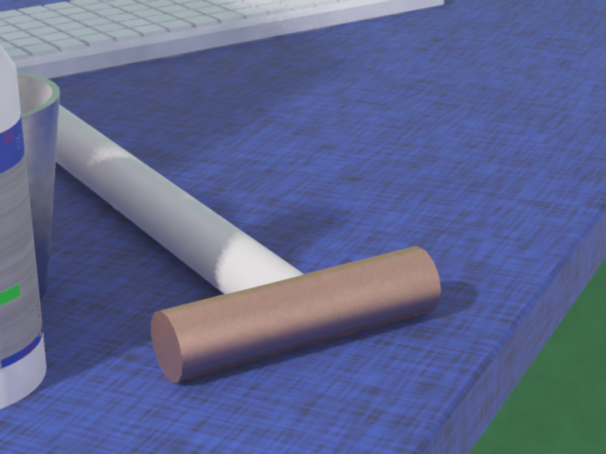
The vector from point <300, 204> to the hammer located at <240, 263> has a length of 12.5 centimetres.
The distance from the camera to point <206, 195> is 70.0 centimetres.
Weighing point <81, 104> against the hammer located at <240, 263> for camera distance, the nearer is the hammer located at <240, 263>.
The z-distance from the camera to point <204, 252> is 58.7 centimetres.
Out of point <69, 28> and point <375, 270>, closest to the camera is point <375, 270>.
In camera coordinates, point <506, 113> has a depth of 80.9 centimetres.
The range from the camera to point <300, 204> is 68.6 centimetres.
